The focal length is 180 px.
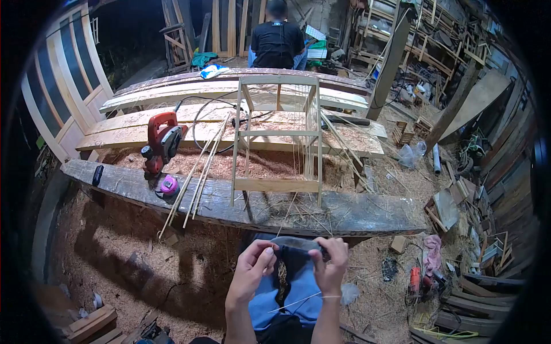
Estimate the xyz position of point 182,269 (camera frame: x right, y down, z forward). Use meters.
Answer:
(-0.529, 0.532, 0.783)

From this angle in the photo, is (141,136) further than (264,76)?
Yes

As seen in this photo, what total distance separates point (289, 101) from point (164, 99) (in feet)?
2.703

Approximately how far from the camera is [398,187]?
1.190 meters

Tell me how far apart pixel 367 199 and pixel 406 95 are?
2.734 metres

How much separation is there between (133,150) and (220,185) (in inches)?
50.40

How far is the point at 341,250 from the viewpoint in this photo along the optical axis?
1.056 feet

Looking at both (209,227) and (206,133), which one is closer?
(206,133)

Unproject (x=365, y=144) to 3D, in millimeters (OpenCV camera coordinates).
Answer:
(369, -123, 659)

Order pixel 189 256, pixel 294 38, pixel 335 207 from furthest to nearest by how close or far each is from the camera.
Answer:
pixel 294 38 > pixel 189 256 > pixel 335 207

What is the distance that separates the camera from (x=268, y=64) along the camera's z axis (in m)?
1.382

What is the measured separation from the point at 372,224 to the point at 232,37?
3.553 meters

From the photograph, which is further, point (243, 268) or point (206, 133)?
point (206, 133)

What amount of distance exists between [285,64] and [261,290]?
1672 millimetres

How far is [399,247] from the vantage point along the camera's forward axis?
90.1 cm

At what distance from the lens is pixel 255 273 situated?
26.9 centimetres

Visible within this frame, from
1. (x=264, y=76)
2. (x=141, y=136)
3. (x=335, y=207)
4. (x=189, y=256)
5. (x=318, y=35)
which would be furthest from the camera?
(x=318, y=35)

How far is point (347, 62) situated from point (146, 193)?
3265 mm

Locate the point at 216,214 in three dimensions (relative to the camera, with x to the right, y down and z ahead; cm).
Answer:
(-16.4, 11.0, 45.9)

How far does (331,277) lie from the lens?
0.296m

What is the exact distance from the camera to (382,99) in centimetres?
107.9

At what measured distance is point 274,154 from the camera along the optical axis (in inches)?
44.31

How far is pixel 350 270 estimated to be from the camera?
847 mm
